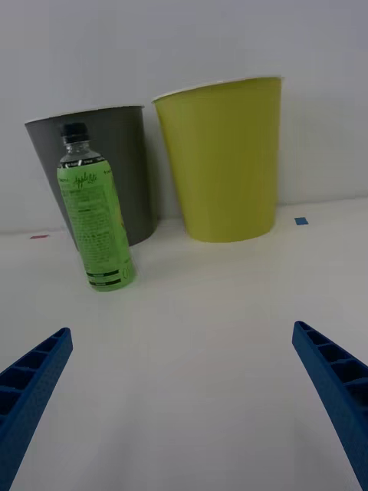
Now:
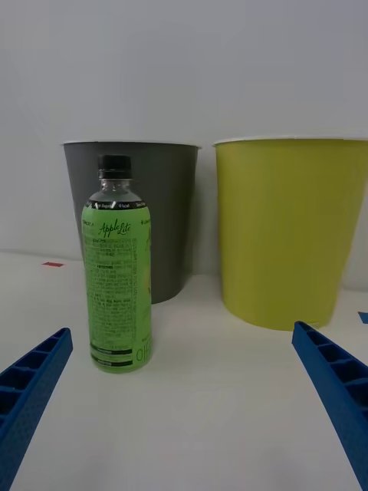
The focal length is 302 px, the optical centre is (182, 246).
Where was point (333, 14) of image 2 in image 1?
out of view
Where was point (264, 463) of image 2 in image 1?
[218, 311]
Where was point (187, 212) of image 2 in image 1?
[144, 164]
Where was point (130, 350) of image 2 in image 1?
[117, 271]
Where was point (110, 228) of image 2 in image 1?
[81, 180]
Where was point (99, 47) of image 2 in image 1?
[32, 27]
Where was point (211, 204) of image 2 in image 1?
[165, 155]
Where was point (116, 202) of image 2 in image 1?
[81, 160]
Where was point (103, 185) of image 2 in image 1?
[68, 148]
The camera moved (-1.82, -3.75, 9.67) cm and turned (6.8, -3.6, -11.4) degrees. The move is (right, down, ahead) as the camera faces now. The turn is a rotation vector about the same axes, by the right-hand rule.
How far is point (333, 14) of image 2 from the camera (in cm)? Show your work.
In image 1: out of view, so can't triangulate
Depth: about 40.7 cm
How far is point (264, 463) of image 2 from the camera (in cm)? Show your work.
In image 1: (218, 311)
Lens distortion: too large to triangulate
Depth: about 20.7 cm
